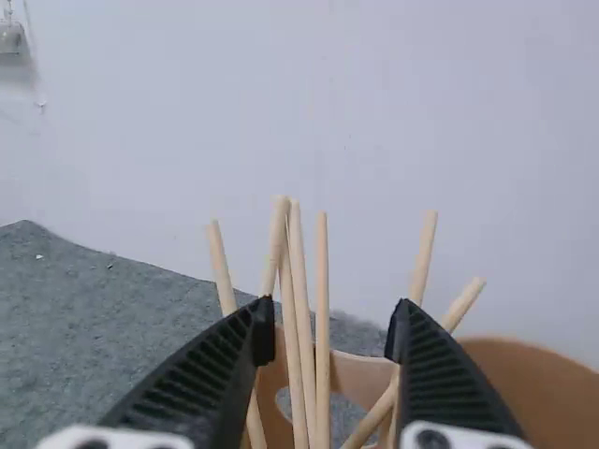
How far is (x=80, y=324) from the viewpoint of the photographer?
1.424ft

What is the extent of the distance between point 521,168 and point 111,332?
0.39 metres

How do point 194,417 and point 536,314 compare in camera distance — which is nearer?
point 194,417

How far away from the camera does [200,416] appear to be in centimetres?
8.2

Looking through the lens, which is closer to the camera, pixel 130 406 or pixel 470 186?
pixel 130 406

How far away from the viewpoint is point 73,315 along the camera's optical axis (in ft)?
1.47

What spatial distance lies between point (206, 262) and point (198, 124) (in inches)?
6.39

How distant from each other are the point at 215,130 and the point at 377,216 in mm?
180

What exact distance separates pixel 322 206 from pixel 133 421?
13.26 inches

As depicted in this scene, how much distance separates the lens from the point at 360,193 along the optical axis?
0.39 metres

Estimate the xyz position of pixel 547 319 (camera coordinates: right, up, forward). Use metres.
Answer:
(0.210, -0.082, 0.355)

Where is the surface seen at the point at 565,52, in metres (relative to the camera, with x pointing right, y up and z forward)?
(0.177, 0.111, 0.279)

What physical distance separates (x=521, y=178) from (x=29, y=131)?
21.79 inches

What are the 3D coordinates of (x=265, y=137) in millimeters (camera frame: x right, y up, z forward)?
(-29, 79, 403)

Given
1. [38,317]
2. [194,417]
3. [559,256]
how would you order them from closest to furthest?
[194,417] → [559,256] → [38,317]

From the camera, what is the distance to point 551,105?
29.5 centimetres

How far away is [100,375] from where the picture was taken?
37.1cm

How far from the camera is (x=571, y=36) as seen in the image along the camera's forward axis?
0.900ft

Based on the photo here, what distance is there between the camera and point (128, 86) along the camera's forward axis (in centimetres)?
44.3

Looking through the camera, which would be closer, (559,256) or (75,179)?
(559,256)

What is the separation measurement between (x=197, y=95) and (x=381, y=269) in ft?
0.81

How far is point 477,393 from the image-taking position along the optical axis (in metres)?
0.09

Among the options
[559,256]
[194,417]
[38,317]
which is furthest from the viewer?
[38,317]
